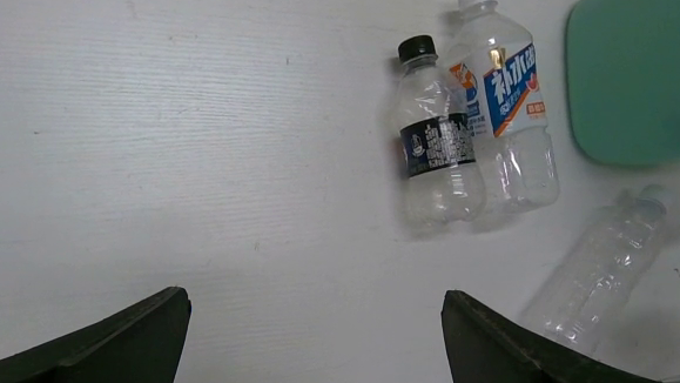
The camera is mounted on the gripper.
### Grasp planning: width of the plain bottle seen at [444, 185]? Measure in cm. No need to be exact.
roughly 6 centimetres

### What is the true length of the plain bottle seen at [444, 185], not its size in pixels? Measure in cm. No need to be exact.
It's about 15 centimetres long.

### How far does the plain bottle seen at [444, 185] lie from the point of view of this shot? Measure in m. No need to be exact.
It's roughly 0.37 metres from the lens.

